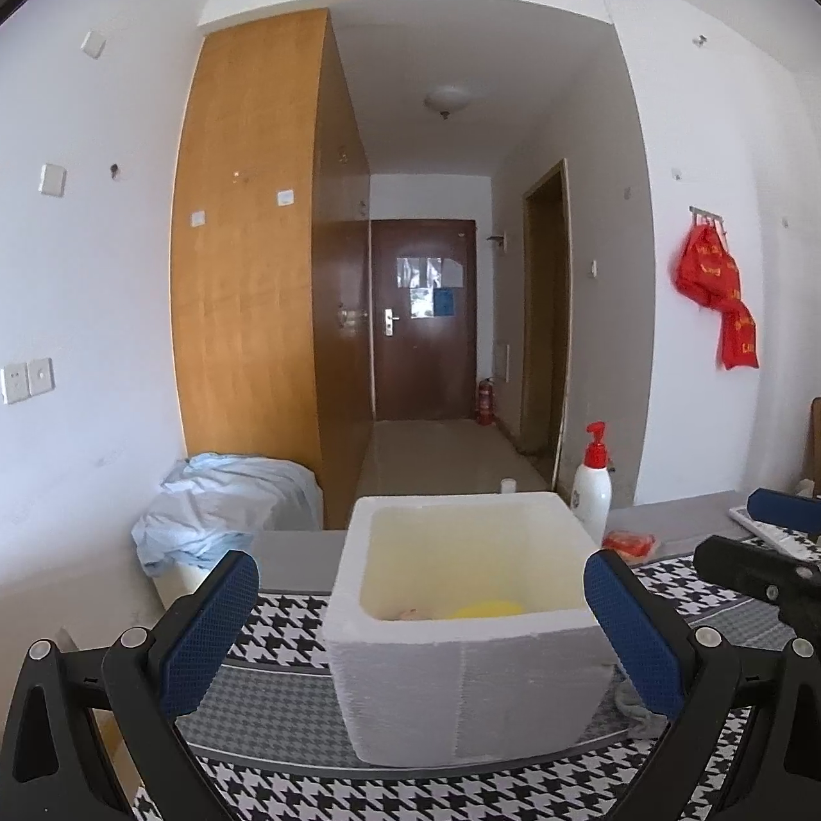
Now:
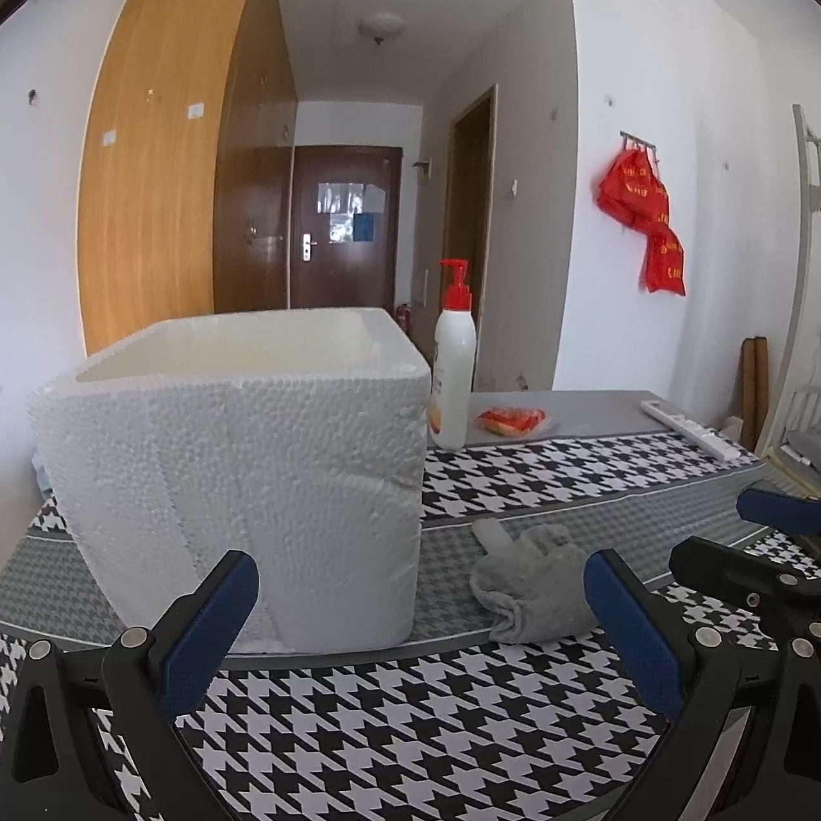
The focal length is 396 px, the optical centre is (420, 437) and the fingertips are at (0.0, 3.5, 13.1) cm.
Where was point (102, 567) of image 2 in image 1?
[367, 726]
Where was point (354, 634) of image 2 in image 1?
[545, 744]
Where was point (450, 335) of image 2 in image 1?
[592, 491]
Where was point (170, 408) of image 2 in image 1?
[485, 651]
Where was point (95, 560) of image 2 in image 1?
[362, 721]
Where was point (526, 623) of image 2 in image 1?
[654, 725]
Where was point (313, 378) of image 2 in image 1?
[585, 626]
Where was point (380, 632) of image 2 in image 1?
[563, 741]
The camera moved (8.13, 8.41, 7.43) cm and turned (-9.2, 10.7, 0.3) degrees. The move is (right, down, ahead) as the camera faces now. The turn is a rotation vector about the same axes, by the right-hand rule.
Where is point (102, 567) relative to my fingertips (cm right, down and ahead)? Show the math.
Same point in image 1: (367, 726)
Lens distortion: too large to triangulate
Depth ≈ 13.5 cm
Right of the camera ≈ -15.1 cm
Down from the camera ≈ 6.2 cm
Offset = (right, down, depth) − fingertips = (-15.1, 6.2, 13.5) − (0.0, 3.5, 13.1) = (-15.1, 2.7, 0.4) cm
If I closed now, would that point be between the fingertips? no
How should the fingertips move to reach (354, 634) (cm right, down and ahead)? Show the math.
Same point in image 1: (545, 744)
Lens distortion: too large to triangulate
Depth ≈ 18.2 cm
Right of the camera ≈ -3.4 cm
Down from the camera ≈ 10.0 cm
Offset = (right, down, depth) − fingertips = (-3.4, 10.0, 18.2) − (0.0, 3.5, 13.1) = (-3.4, 6.5, 5.1) cm
If I closed now, would that point be between the fingertips? no
